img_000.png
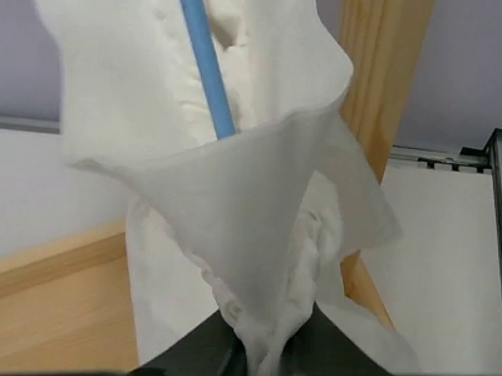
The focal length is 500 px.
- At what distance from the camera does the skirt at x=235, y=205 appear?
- 0.091 m.
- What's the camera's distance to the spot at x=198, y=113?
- 0.155 m.
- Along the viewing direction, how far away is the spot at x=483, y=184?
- 0.544 m.
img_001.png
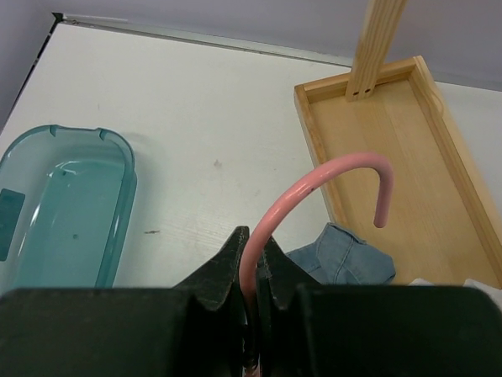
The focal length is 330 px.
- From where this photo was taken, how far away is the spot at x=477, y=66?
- 0.603 m.
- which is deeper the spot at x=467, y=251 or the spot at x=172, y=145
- The spot at x=172, y=145.
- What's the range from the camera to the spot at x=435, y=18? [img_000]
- 0.460 m.
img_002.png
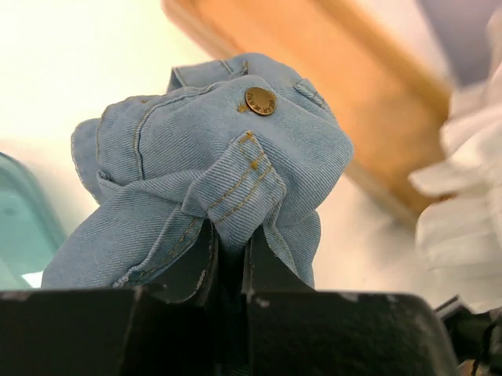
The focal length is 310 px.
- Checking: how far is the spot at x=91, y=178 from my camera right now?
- 0.148 m.
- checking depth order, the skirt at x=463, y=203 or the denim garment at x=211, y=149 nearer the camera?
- The denim garment.
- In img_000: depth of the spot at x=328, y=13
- 0.469 m.
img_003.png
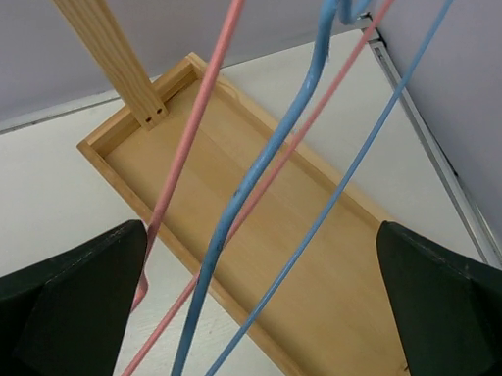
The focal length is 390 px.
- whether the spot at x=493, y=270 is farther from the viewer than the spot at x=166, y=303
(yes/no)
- No.
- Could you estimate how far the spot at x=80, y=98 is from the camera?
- 0.677 m.
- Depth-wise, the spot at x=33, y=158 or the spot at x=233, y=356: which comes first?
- The spot at x=233, y=356.
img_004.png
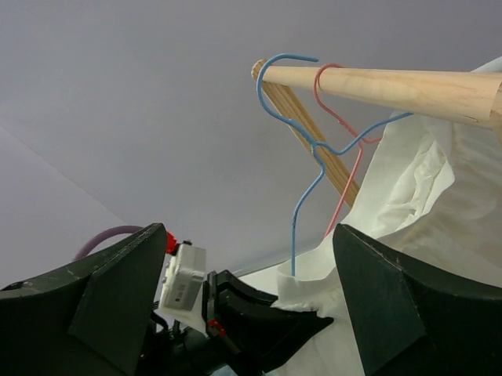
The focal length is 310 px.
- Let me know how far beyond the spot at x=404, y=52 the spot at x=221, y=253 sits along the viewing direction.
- 0.515 m.
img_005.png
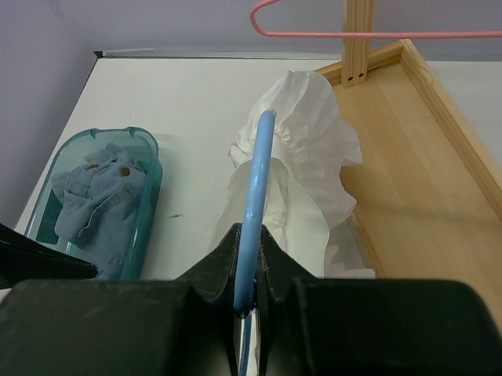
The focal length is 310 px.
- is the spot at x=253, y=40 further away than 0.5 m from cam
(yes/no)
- Yes.
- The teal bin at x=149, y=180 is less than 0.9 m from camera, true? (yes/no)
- Yes.
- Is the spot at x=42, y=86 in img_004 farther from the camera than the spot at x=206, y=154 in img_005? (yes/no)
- Yes.
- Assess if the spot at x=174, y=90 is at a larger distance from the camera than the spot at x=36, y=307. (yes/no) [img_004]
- Yes.
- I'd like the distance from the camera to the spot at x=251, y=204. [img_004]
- 0.961 m.
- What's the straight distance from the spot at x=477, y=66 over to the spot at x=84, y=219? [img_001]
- 0.785 m.
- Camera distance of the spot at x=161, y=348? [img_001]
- 0.036 m.
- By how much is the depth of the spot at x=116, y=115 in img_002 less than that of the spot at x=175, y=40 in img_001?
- 0.577 m.
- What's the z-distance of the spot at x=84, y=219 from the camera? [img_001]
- 0.616 m.
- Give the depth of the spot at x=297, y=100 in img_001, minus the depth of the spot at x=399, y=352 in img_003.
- 0.099 m.
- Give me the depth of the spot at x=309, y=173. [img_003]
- 0.576 m.
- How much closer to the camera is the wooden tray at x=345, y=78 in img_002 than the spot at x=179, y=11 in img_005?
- 0.160 m.
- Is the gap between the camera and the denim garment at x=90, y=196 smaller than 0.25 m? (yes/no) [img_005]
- No.
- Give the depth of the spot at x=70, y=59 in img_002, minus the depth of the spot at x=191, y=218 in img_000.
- 0.357 m.
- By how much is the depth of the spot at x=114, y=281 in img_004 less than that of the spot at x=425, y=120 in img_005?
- 0.478 m.
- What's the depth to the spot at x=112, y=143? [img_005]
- 0.663 m.
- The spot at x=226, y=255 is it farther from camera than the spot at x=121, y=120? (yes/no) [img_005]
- No.
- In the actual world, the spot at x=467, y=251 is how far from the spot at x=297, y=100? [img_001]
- 0.377 m.
